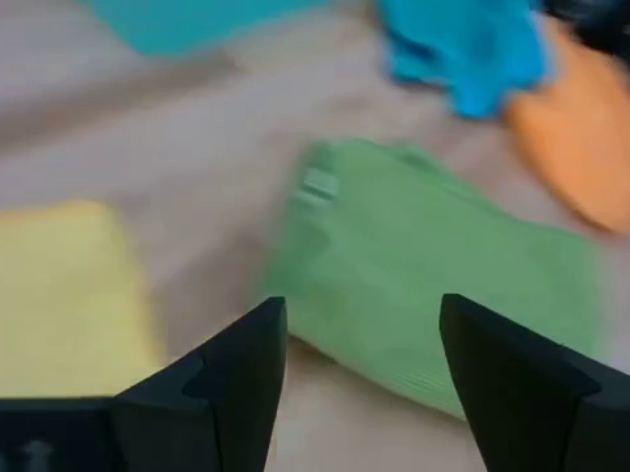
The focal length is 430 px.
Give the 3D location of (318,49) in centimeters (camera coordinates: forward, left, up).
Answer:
(34.0, -0.3, 14.9)

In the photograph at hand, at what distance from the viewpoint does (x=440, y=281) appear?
256mm

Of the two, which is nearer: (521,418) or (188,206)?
(521,418)

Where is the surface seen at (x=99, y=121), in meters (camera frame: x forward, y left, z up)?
(0.233, 0.118, 0.063)

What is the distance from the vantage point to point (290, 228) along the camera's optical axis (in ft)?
0.784

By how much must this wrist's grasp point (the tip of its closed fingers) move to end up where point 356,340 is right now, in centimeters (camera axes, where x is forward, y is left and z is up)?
(10.5, -0.9, -3.3)

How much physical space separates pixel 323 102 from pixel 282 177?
8.3cm

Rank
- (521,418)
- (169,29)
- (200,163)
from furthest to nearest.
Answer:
(169,29) → (200,163) → (521,418)

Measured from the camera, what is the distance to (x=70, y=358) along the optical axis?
166mm

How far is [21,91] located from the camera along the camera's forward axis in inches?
8.90

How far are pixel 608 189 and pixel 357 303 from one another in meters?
0.290

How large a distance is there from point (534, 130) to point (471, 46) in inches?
3.95

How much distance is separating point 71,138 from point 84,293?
0.090 metres

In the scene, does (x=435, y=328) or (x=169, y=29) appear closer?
(x=435, y=328)

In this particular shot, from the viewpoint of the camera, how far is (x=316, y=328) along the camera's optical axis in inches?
8.29

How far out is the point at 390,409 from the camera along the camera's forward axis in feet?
0.672

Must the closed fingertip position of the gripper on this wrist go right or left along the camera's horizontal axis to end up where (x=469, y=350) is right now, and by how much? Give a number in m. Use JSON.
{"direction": "right", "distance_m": 0.020}

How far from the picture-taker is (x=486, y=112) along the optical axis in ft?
1.201

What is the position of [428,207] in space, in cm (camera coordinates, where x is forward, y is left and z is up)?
(28.6, -7.7, 1.9)

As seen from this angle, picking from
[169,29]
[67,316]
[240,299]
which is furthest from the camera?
[169,29]

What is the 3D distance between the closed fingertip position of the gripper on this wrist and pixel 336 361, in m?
0.108

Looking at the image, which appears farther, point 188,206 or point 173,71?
point 173,71

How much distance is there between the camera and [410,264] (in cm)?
25.4

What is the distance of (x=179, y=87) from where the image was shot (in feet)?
0.875

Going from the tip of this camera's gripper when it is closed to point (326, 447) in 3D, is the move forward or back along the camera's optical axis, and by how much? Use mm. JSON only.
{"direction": "forward", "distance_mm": 76}

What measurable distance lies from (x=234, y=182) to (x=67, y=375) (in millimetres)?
126

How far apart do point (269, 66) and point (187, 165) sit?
0.116m
